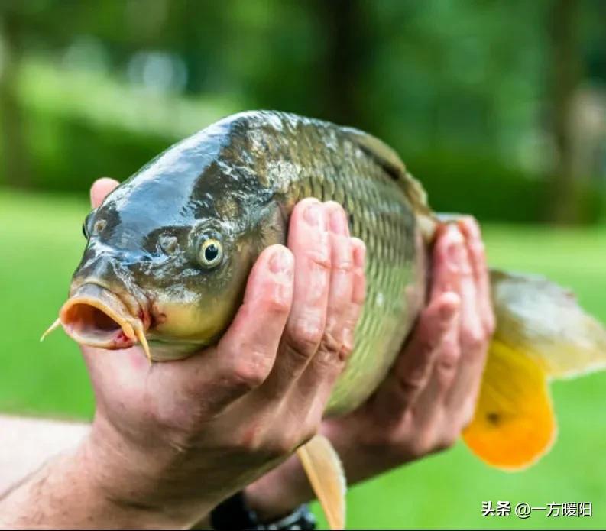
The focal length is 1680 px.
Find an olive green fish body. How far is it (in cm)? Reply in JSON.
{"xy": [245, 221], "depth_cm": 93.4}
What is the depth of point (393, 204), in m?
1.118
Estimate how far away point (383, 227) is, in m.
1.090
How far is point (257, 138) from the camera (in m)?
0.962
